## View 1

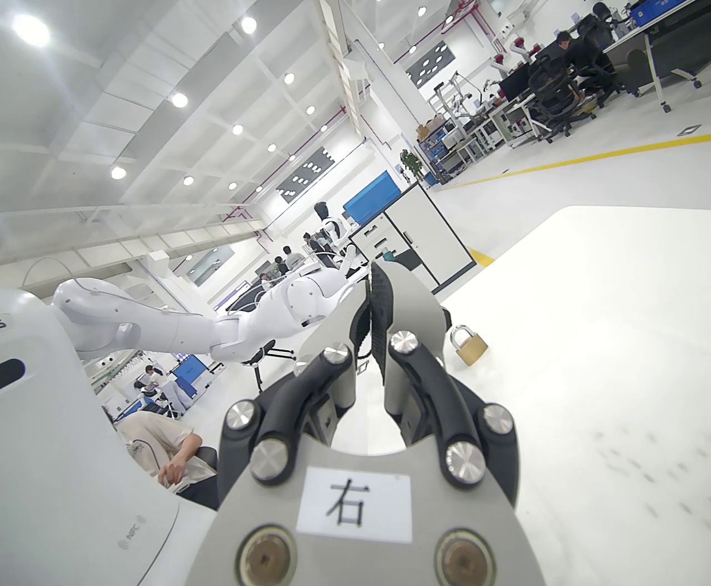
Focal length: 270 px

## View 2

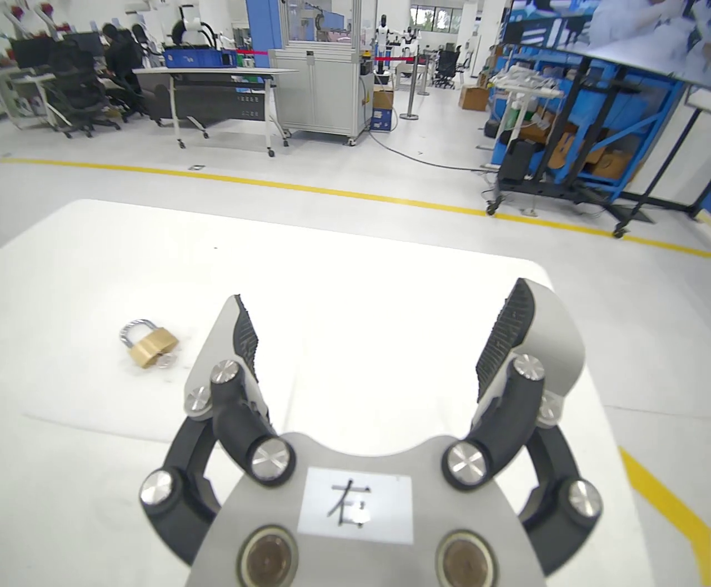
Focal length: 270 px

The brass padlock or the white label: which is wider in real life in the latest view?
The brass padlock
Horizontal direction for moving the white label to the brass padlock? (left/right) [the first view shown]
Right
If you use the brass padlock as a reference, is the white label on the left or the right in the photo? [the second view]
Right
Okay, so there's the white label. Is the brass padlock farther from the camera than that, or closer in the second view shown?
Farther
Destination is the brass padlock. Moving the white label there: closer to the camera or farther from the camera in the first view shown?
Farther
